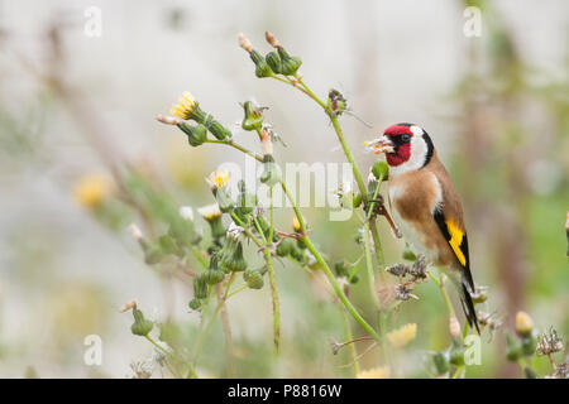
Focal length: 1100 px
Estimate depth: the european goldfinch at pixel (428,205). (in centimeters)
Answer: 59.3 centimeters
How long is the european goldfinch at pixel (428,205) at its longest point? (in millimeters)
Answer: 118 millimeters
